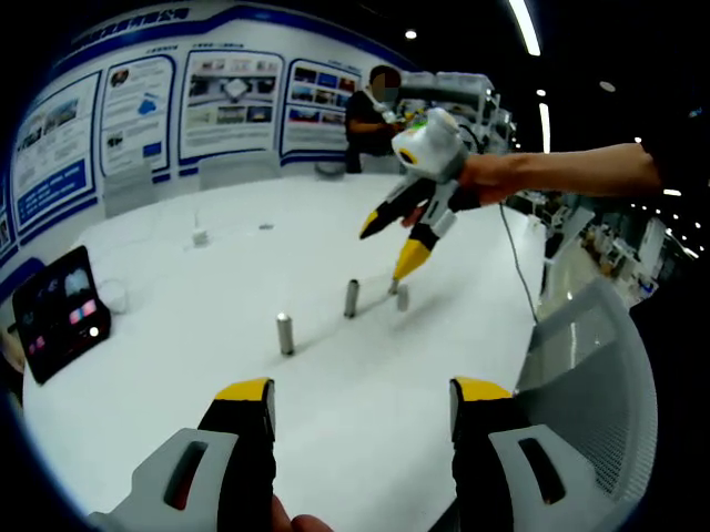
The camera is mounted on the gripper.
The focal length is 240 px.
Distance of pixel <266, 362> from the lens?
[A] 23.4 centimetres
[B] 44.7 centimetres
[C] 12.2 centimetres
A
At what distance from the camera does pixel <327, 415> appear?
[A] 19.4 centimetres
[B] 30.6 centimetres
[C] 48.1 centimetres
A
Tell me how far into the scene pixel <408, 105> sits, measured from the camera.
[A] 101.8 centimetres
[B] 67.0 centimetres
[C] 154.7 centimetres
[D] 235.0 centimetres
D
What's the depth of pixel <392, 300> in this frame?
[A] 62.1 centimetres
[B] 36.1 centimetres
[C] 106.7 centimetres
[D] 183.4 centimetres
B
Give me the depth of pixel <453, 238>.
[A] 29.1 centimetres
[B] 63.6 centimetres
B
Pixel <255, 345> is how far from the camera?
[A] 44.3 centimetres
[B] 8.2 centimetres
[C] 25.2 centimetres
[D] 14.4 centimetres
C
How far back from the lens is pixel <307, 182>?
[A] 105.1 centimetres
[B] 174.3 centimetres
A
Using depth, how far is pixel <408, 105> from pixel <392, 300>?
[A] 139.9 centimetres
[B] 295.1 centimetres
B
